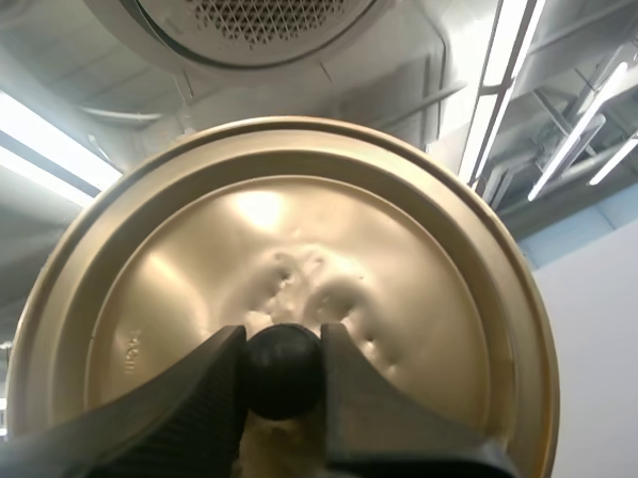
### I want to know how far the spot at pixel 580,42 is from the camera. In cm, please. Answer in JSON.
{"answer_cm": 232.6}

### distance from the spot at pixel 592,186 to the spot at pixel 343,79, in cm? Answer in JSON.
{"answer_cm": 479.0}

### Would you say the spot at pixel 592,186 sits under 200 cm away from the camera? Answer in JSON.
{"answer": false}

